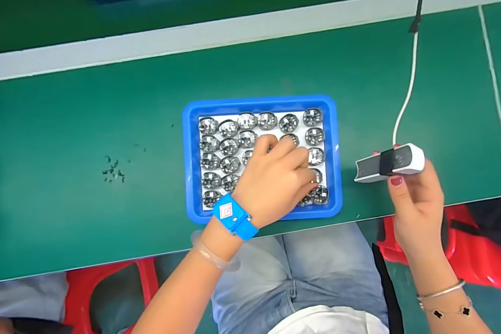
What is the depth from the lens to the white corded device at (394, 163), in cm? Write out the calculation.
Edges: (356, 168), (424, 155)
Actual span across the view ≈ 7.9 cm
Span in pixels = √((424 − 356)² + (168 − 155)²) = 69 px
Focal length ≈ 250 px
Depth = focal length × actual span ÷ span in pixels = 250 × 7.9 ÷ 69 = 28.6 cm
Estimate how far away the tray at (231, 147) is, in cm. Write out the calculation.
Edges: (183, 159), (339, 159)
Actual span across the view ≈ 22.6 cm
Span in pixels = 339 − 183 = 156 px
Depth = focal length × actual span ÷ span in pixels = 250 × 22.6 ÷ 156 = 36.2 cm
